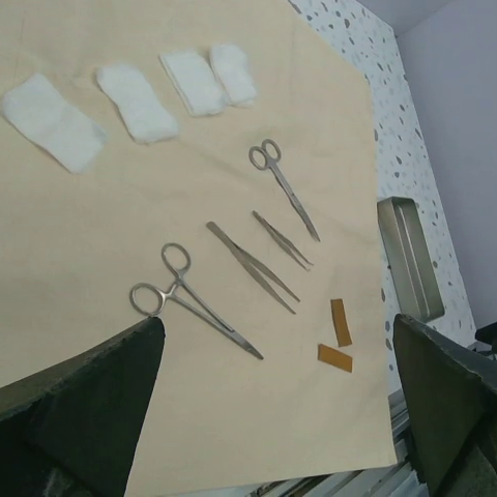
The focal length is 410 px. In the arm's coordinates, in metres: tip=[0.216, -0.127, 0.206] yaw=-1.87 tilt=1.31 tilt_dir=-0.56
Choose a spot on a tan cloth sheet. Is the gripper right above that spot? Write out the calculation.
Tan cloth sheet: pixel (58, 242)
Spot straight below the gripper: (87, 357)
Offset right in the image ≈ -0.033 m
Offset up in the image ≈ 0.077 m
Image right, in the arm's axes = (cos(yaw), sin(yaw)) = (cos(-1.87), sin(-1.87)) = (-0.295, -0.956)
Image up, in the arm's axes = (-sin(yaw), cos(yaw)) = (0.956, -0.295)
Move = offset right · image right + offset up · image up = -0.033 · (-0.295, -0.956) + 0.077 · (0.956, -0.295) = (0.083, 0.009) m
Goal = tip + move = (0.216, -0.127) + (0.083, 0.009) = (0.299, -0.118) m
Distance to move = √(0.083² + 0.009²) = 0.083 m
Lined up (within 0.02 m)? 0.083 ≥ 0.02, so no
